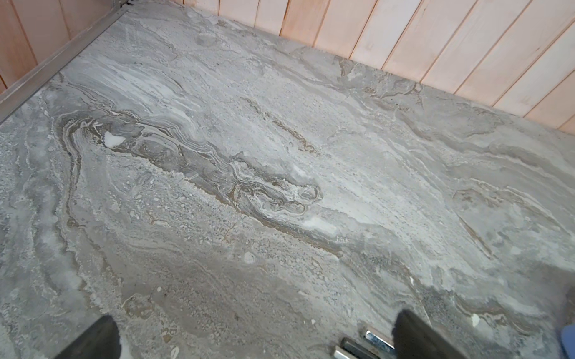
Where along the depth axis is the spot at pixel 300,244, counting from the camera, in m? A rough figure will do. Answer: 0.28m.
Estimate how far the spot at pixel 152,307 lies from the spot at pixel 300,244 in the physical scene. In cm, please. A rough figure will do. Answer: 14cm.
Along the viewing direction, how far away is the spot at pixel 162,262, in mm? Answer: 227mm.
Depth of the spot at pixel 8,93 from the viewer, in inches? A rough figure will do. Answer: 13in.
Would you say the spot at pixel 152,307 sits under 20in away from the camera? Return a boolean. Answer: True
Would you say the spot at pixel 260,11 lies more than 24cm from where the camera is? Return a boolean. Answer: True
